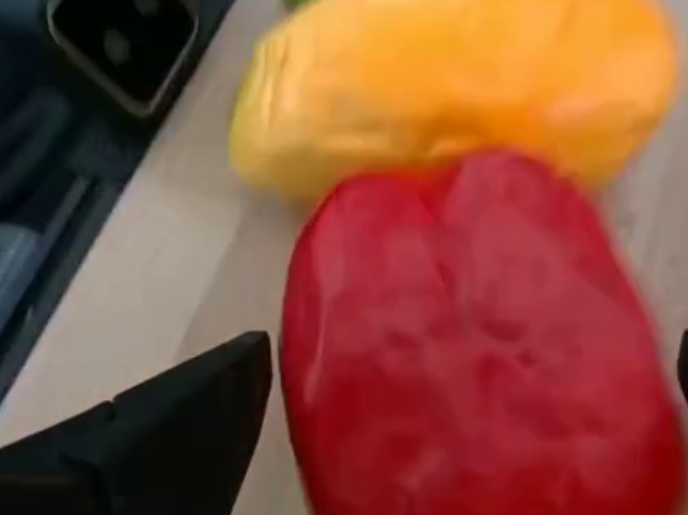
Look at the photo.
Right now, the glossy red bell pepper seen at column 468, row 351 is 21 millimetres from the gripper tips.
